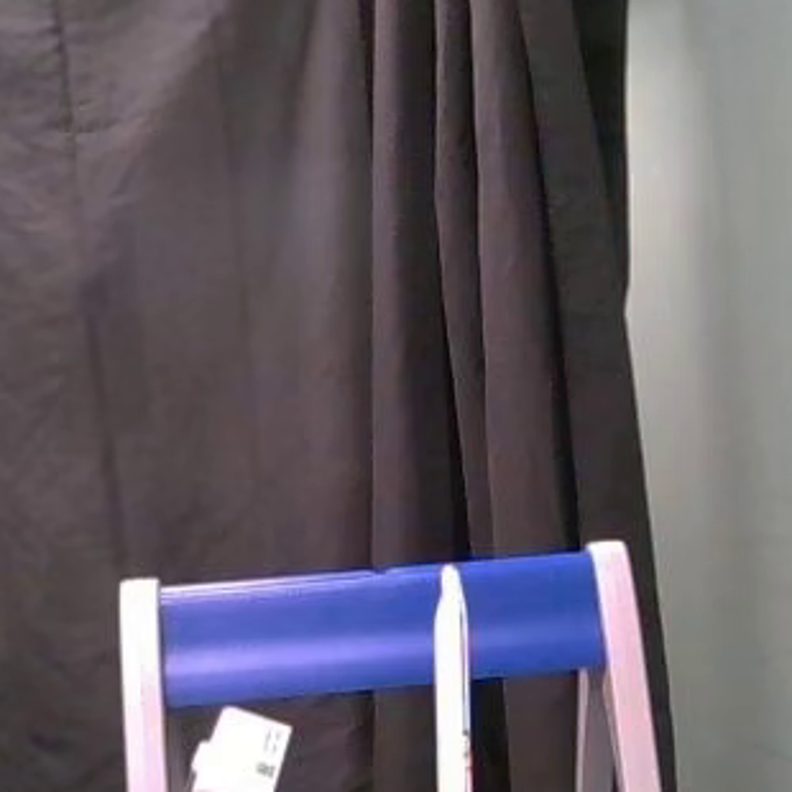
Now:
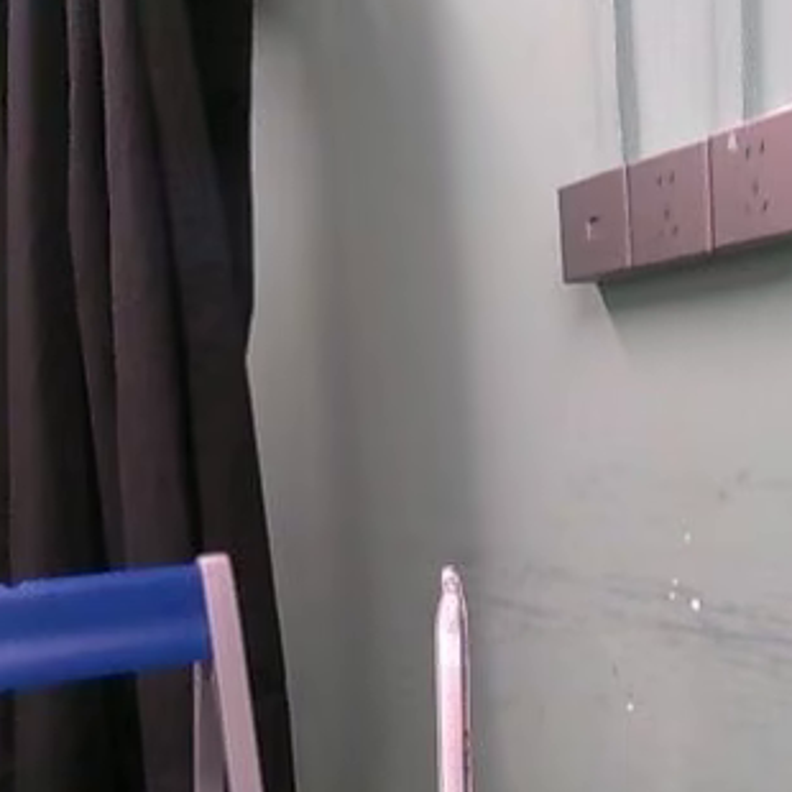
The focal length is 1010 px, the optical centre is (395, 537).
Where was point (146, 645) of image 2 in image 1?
[526, 644]
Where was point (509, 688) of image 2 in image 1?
out of view
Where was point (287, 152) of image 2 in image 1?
[663, 113]
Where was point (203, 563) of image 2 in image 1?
[594, 551]
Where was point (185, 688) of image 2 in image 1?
[563, 699]
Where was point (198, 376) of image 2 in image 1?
[574, 352]
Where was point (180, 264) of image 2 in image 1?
[554, 229]
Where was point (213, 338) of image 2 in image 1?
[591, 309]
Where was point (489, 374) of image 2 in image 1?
out of view
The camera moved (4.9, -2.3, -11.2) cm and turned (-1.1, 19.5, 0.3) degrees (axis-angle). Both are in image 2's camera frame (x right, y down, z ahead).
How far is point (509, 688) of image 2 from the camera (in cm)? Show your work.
Same point in image 1: out of view, so can't triangulate
Depth ≈ 112.1 cm
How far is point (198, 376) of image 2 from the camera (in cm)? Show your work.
Same point in image 1: (574, 352)
Lens distortion: small
Without the rotation = (574, 352) rotated by (1.1, -19.5, -0.3) degrees = (226, 332)
Parallax in y = 332 − 376 = -44 px
Pixels from centre = 332 − 537 = -205 px
Depth = (focal length × move down − pixels from centre × move ahead) ÷ parallax = (1010 × (-2.3) − (-205) × (-11.2)) ÷ (-44) = (-2323 − 2296) ÷ (-44) = -4619 ÷ (-44) = 105.0 cm
